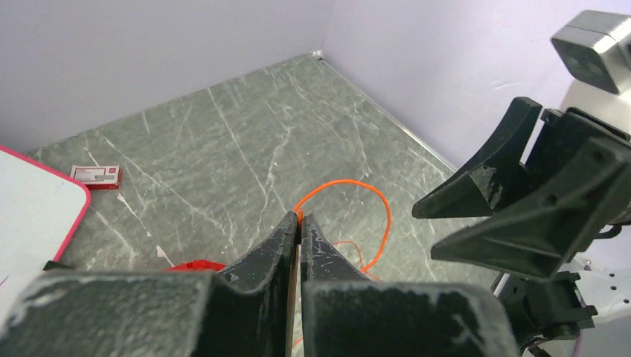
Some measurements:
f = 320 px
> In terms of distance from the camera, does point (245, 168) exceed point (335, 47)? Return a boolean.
false
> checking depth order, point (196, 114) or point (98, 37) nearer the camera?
point (98, 37)
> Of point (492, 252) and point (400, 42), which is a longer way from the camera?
point (400, 42)
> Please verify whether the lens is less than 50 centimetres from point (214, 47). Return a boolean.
false
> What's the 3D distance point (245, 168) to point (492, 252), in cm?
approx. 48.2 centimetres
